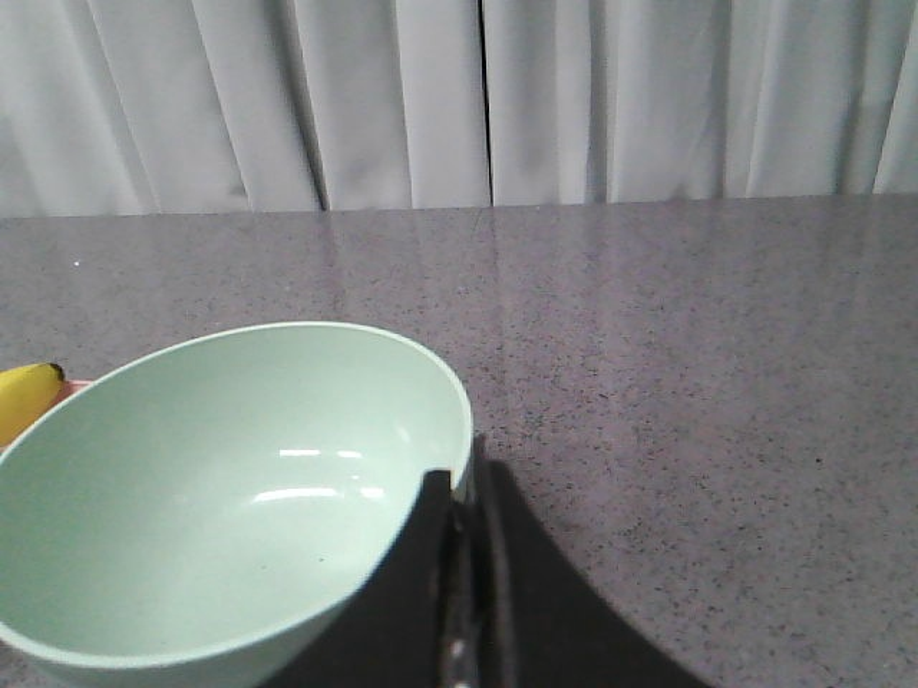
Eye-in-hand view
Please estimate how far the bowl at pixel 202,505 lies ahead of the gripper tips along its pointing axis.
Answer: 21.2 cm
Along the gripper's forward direction, how far do the fingertips have left to the banana at pixel 30,387?
Answer: 30.7 cm
Before grasping the bowl at pixel 202,505, should you move the gripper right? Answer yes or no.
Answer: No
What lateral correction lines the TCP up with the banana at pixel 30,387?
Answer: Left 27.2 cm
